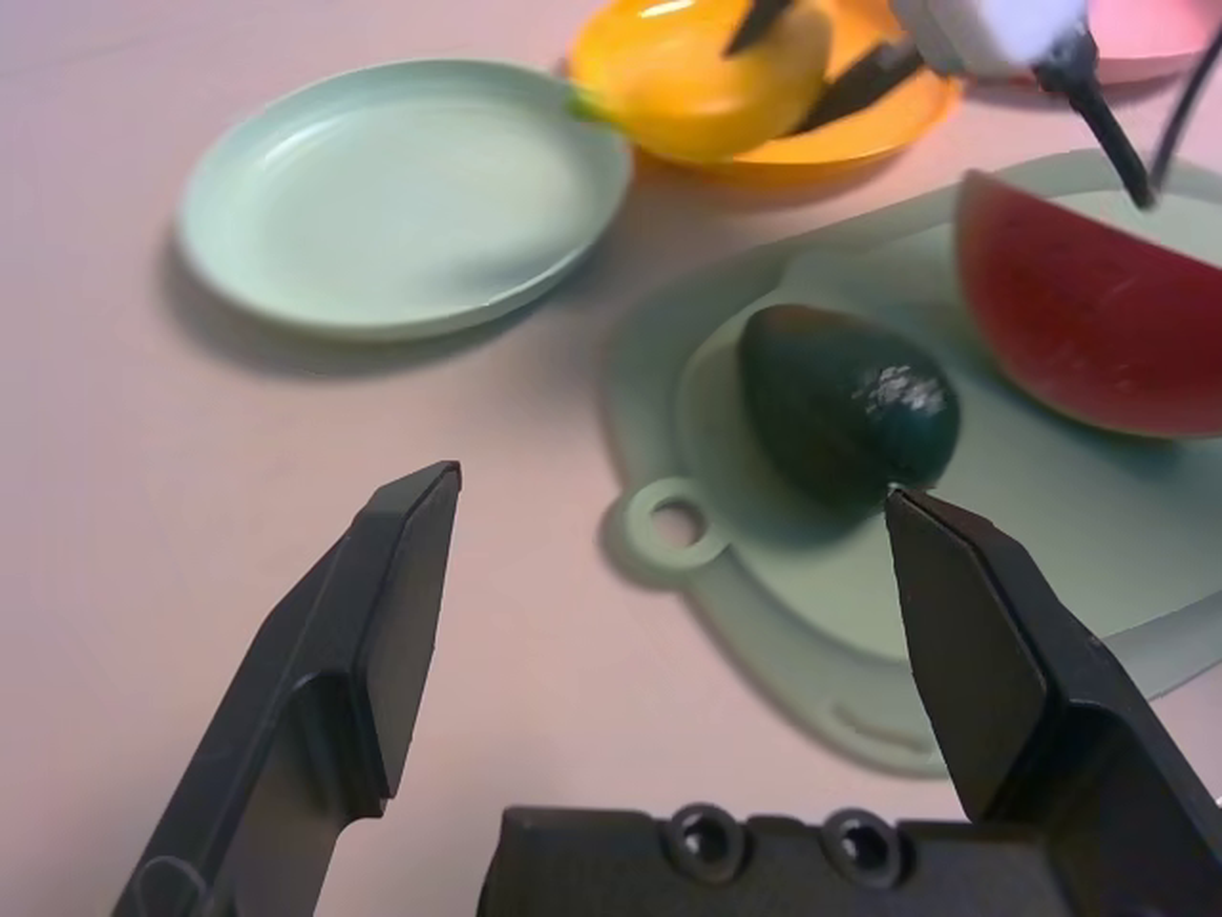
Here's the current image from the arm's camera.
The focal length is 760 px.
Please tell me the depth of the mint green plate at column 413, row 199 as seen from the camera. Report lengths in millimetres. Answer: 373mm.
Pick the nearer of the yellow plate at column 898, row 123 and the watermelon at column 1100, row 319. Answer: The watermelon.
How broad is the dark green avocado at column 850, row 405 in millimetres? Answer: 68mm.
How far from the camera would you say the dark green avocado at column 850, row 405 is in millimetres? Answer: 215mm.
